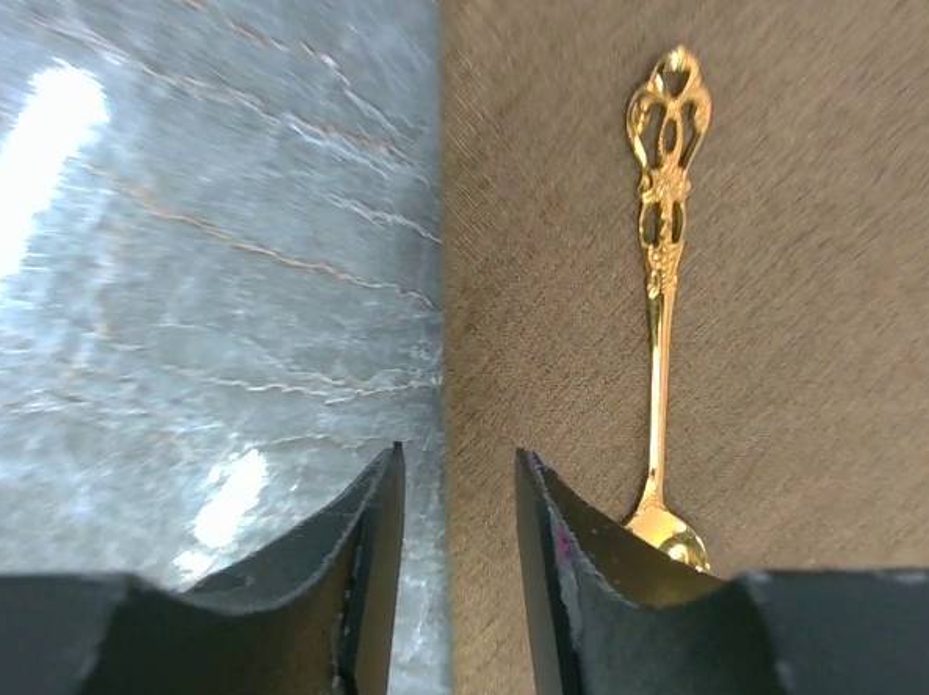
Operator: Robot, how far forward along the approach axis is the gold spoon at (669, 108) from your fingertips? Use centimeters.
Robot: The gold spoon at (669, 108): 8.2 cm.
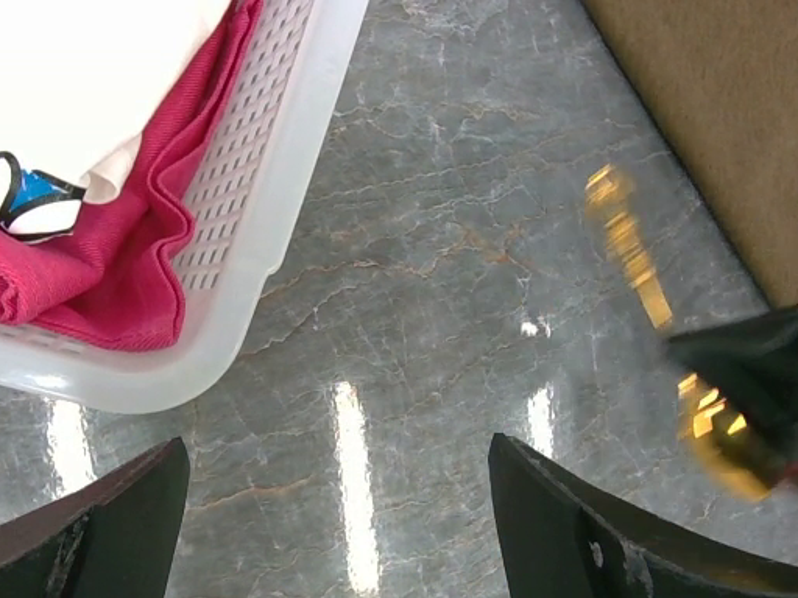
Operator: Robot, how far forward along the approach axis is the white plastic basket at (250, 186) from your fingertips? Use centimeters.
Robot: The white plastic basket at (250, 186): 11.2 cm.
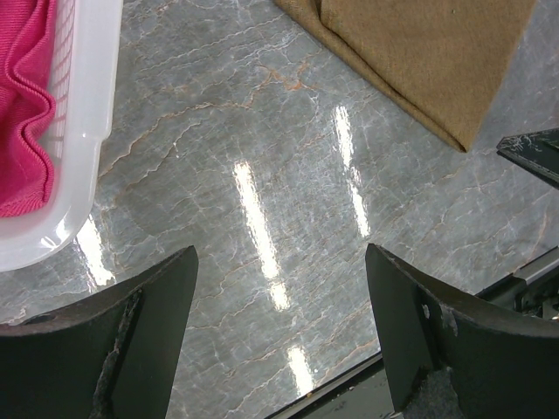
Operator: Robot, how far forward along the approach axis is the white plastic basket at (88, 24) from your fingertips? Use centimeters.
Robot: The white plastic basket at (88, 24): 7.1 cm.
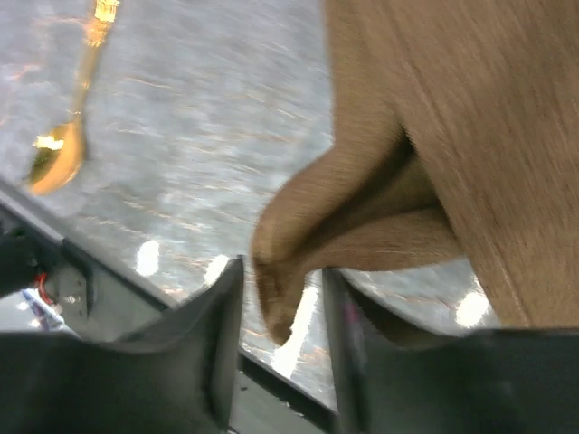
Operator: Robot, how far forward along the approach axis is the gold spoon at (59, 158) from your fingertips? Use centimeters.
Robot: The gold spoon at (59, 158): 13.4 cm.
